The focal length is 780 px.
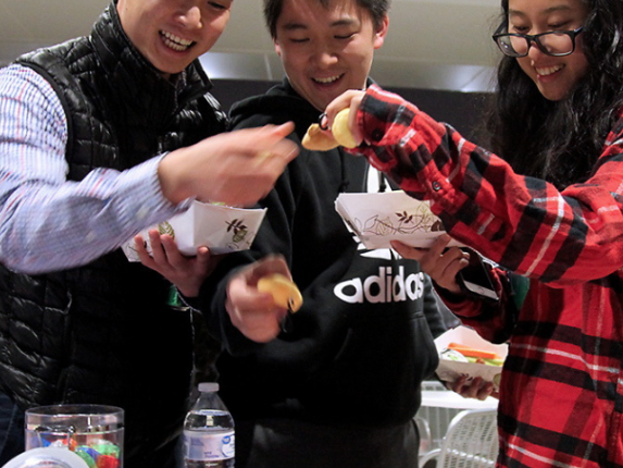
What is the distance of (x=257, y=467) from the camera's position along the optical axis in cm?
152

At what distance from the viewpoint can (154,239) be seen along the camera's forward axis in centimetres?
135

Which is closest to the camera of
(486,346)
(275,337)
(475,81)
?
(275,337)

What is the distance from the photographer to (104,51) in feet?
4.92

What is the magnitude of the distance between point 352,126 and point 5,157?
22.6 inches

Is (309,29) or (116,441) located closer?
(116,441)

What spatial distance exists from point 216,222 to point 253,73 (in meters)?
4.65

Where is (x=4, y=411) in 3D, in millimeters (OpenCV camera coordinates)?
(-570, 330, 1409)

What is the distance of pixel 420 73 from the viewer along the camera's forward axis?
567 centimetres

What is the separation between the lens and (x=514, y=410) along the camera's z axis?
1.26m

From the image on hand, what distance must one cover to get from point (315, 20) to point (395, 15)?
3.34 m

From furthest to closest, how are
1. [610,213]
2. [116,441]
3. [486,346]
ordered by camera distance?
[486,346] > [116,441] > [610,213]

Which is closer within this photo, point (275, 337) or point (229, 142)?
point (229, 142)

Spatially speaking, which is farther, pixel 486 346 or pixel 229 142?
pixel 486 346

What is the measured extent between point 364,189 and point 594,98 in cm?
55

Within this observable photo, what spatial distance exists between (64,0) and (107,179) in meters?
3.82

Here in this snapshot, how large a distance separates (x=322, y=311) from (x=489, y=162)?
591 millimetres

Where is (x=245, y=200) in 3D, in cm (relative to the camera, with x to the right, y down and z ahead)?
(-10, -5, 119)

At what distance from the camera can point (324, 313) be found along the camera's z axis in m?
1.54

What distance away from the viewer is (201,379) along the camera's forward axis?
4689mm

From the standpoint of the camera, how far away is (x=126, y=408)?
1.45 meters

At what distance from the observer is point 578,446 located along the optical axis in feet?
3.82

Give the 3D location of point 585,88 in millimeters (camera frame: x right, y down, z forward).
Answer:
(443, -233, 1296)
